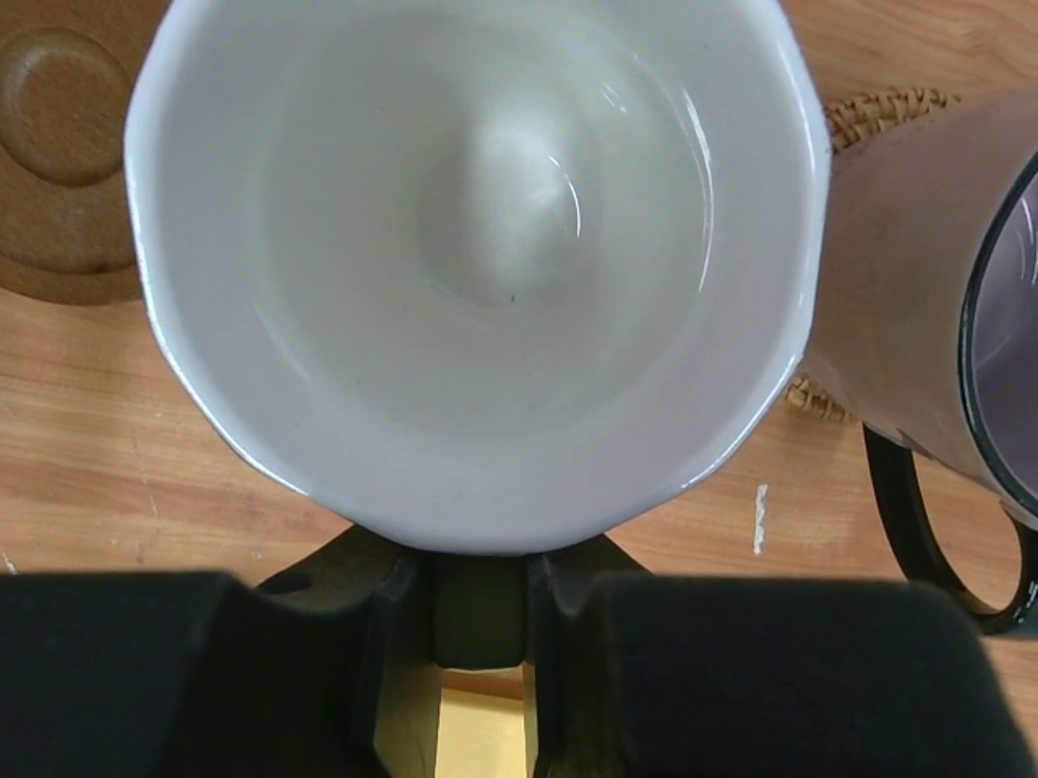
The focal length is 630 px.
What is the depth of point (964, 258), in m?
0.104
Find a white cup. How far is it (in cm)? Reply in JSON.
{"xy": [477, 252], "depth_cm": 11.3}
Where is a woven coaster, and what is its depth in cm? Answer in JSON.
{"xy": [860, 117], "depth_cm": 17.9}
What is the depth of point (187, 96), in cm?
7.1
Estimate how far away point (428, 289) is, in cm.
11.0
